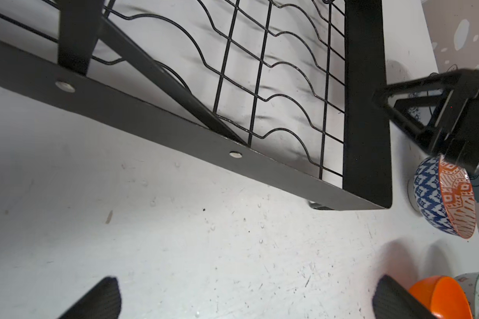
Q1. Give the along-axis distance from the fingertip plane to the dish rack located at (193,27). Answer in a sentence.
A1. Along the tool axis, the dish rack located at (193,27) sits beyond the tool tip by 6.8 in.

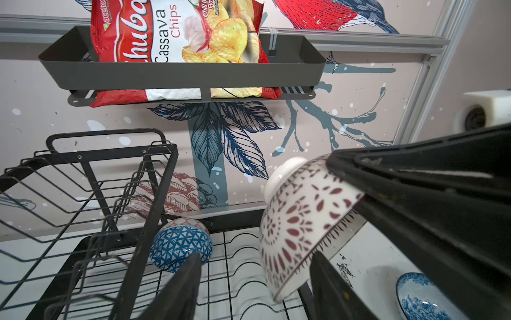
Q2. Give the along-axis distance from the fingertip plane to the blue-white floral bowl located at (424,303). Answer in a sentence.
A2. Along the tool axis, the blue-white floral bowl located at (424,303) sits beyond the tool tip by 4.3 in.

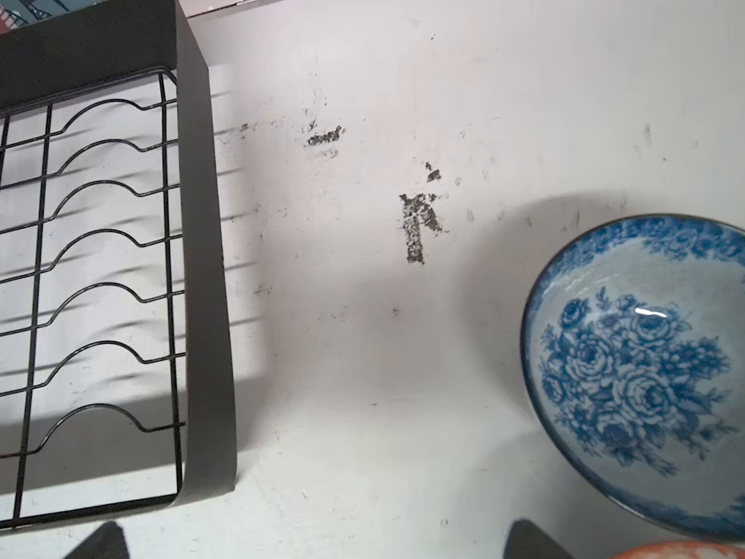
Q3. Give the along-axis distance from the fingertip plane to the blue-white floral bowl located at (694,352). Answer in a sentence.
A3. Along the tool axis, the blue-white floral bowl located at (694,352) sits beyond the tool tip by 3.6 in.

